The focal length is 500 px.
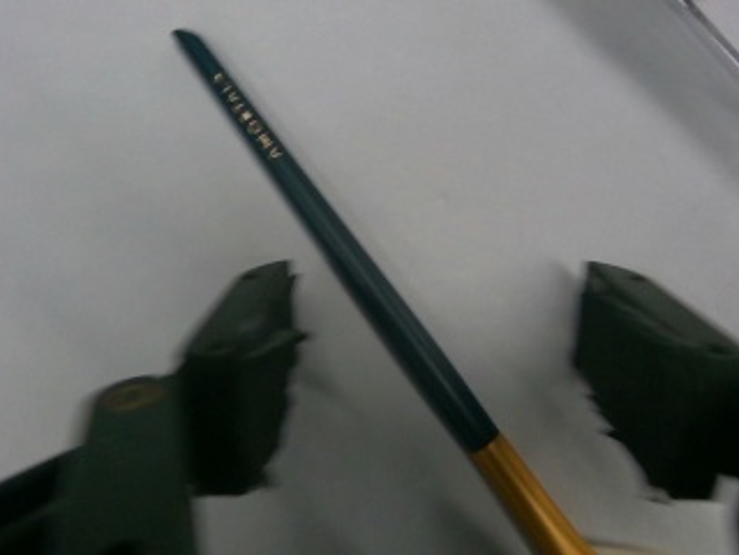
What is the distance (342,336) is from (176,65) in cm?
7.3

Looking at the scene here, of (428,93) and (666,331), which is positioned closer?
(666,331)

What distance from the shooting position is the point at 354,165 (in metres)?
0.112

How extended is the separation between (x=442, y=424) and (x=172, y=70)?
0.100 metres

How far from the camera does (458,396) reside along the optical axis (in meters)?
0.101

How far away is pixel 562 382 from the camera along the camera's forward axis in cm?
10.5

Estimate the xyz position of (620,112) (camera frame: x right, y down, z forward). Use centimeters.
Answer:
(5.6, -3.7, 10.9)

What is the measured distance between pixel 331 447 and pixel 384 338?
0.026m

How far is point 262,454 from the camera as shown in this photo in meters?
0.072

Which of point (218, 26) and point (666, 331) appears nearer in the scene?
point (666, 331)

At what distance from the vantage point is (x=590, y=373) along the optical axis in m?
0.085

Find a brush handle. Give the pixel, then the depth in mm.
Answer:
(363, 278), 107 mm

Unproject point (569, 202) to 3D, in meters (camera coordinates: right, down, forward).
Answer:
(0.044, -0.017, 0.109)

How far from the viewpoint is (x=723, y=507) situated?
9.6 centimetres

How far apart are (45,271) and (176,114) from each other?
1.80 inches

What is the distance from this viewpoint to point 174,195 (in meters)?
0.114

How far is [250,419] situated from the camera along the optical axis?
0.067 m

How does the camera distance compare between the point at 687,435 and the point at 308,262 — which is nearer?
the point at 687,435
